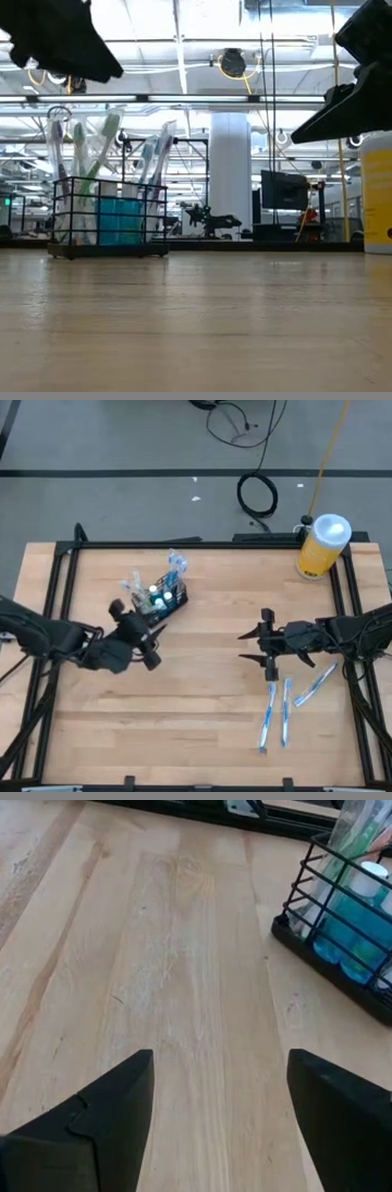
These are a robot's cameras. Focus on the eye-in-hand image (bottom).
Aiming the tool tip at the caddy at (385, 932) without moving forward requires 15.1 cm to the right and 0.6 cm up.
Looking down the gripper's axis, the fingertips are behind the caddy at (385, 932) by 19.7 cm.
